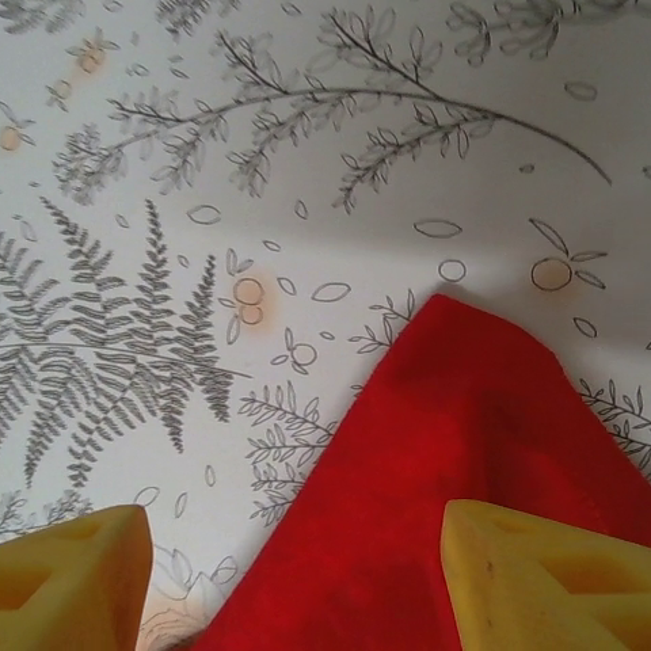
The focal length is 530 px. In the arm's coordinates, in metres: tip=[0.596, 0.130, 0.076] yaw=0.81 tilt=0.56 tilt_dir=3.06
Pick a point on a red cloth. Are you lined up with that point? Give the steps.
Red cloth: at (468, 412)
Where the gripper would land: (354, 466)
Gap right in the image ≈ 0.027 m
Gap up in the image ≈ 0.015 m
Image right, in the arm's axes = (cos(yaw), sin(yaw)) = (cos(0.81), sin(0.81)) = (0.689, 0.724)
Image up, in the arm's axes = (-sin(yaw), cos(yaw)) = (-0.724, 0.689)
Move = gap right × image right + gap up × image up = 0.027 × (0.689, 0.724) + 0.015 × (-0.724, 0.689) = (0.008, 0.030) m
Target = tip + move = (0.596, 0.130) + (0.008, 0.030) = (0.604, 0.160) m
Length of the move = √(0.008² + 0.030²) = 0.031 m
Lined up (within 0.02 m)? 0.031 ≥ 0.02, so no
